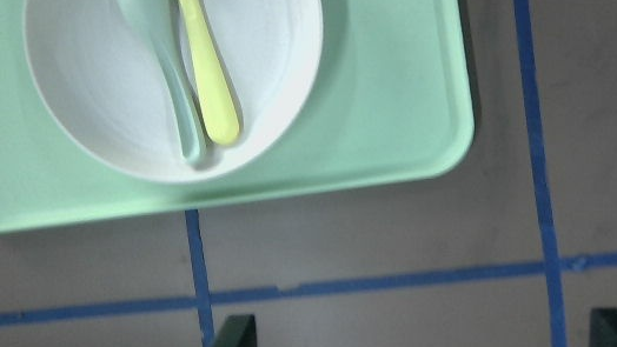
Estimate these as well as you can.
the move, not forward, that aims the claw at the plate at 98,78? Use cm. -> 20.6 centimetres to the left, then 6.9 centimetres up
